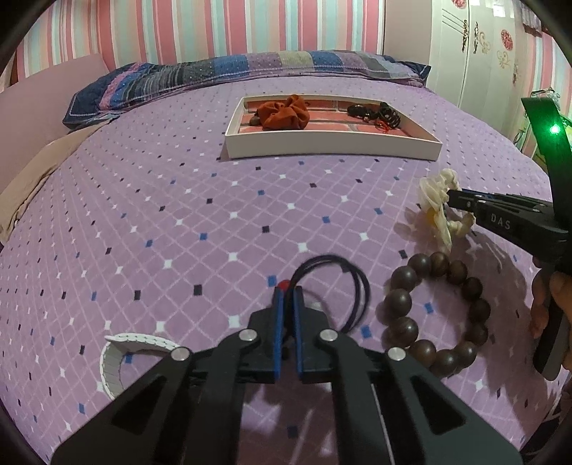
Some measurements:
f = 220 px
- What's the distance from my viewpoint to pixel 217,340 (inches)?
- 4.7 in
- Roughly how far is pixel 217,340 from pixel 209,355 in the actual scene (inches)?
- 2.3 in
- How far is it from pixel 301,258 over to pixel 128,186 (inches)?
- 10.5 in
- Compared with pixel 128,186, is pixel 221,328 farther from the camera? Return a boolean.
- false
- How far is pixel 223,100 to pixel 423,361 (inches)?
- 27.8 in
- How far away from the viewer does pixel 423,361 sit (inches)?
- 3.7 in
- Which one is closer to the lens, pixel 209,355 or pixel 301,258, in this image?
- pixel 209,355
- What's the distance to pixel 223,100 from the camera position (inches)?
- 21.5 in
